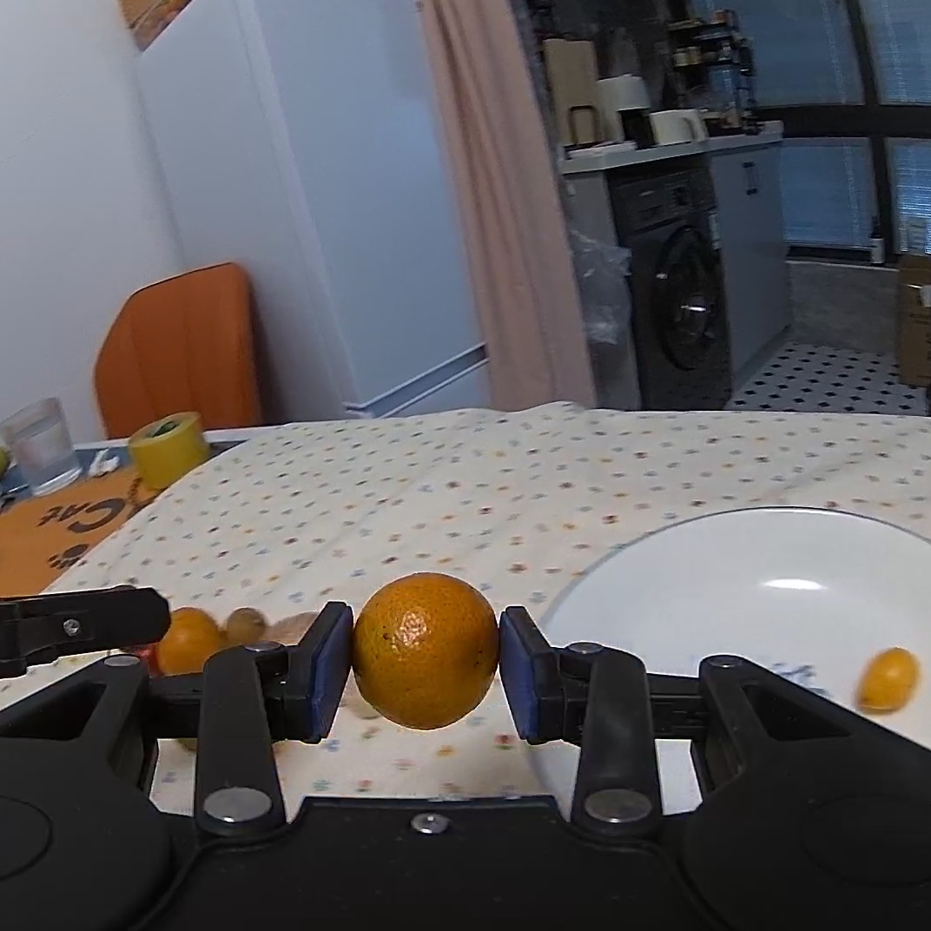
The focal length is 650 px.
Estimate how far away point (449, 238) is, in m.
1.189
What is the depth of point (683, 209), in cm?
168.9
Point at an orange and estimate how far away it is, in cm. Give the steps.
Location: (427, 632)
Edge pixels: (425, 573), (425, 729)
Size in the image = 729 − 573 = 156 px
Real size ≈ 3.4 cm
Distance from the camera = focal length × real size ÷ size in the image = 650 × 3.4 ÷ 156 = 14.2 cm
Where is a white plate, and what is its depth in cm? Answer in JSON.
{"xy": [803, 593], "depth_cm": 26.2}
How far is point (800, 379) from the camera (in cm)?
209.3
